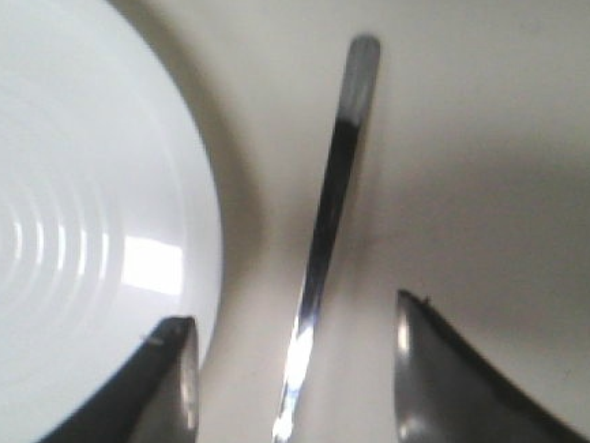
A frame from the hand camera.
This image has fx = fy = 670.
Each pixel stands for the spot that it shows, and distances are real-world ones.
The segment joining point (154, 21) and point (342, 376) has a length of 12 centimeters.
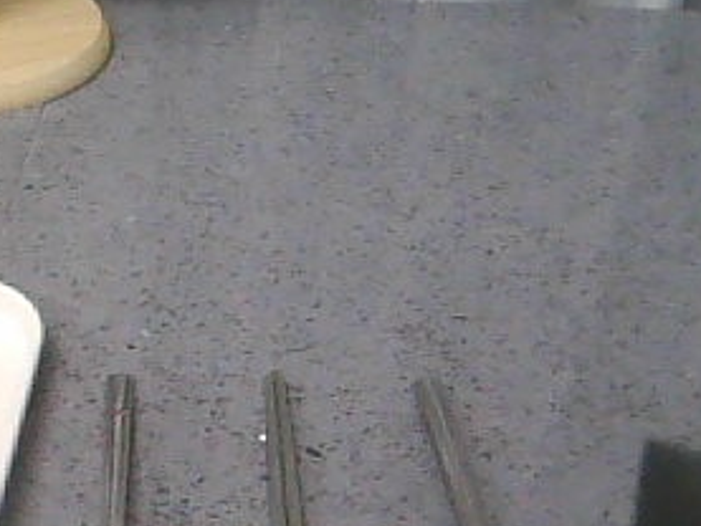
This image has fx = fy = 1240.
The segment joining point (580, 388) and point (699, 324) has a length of 6 centimeters.
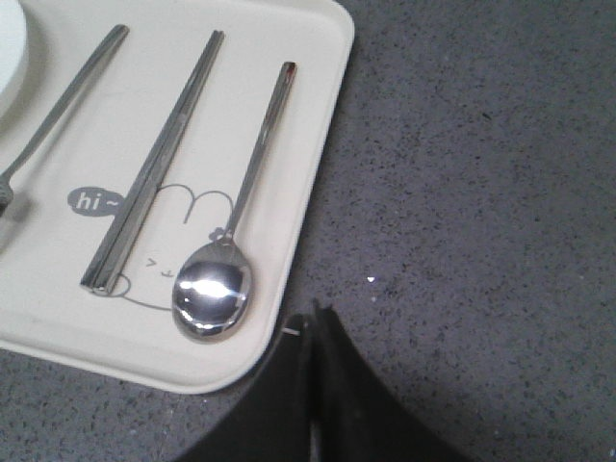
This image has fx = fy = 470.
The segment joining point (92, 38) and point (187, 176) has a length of 13 centimeters.
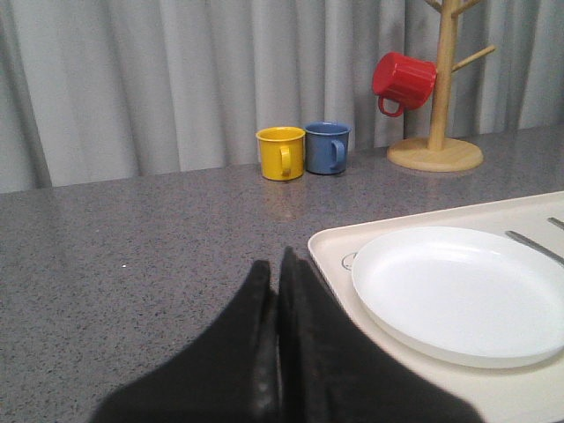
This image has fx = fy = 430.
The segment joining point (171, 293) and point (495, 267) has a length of 31 centimeters.
